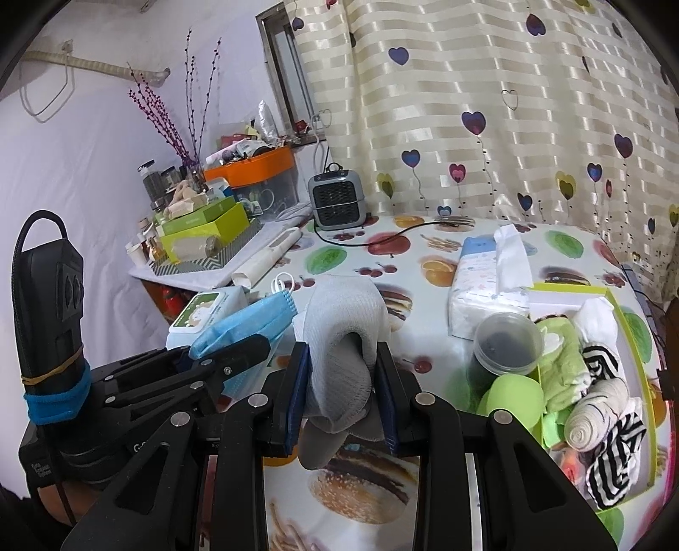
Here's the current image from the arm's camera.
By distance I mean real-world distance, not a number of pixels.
[INFO] Euclidean distance the point at <452, 423> to the point at <265, 143>: 844 mm
[INFO] camera distance the point at <265, 143> minus the point at <315, 430>: 606 mm
[INFO] the point at <452, 423> or the point at <223, 84> farther away: the point at <223, 84>
[INFO] measured distance the point at <386, 196> to the point at <221, 162>: 523 mm
[INFO] depth reading for the point at <155, 321>: 992 mm
[INFO] the point at <386, 196> distance from viewpoint: 688 mm
